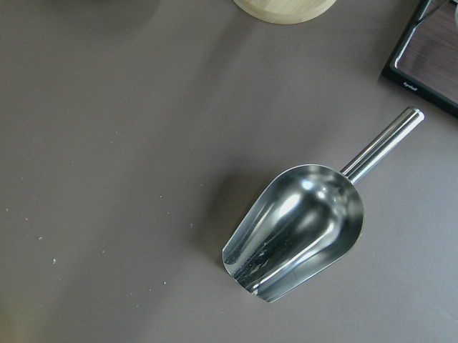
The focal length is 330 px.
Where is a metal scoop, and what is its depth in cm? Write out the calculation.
Position in the image: (303, 224)
Edge pixels: (241, 284), (416, 109)
Size in pixels = √((416 − 241)² + (284 − 109)²) = 247 px
Physical size ≈ 23.7 cm
Distance from the camera = focal length × physical size / size in pixels = 330 × 23.7 / 247 = 31.7 cm
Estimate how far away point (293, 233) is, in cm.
33.1
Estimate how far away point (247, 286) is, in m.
0.332
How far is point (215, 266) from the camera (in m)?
0.340
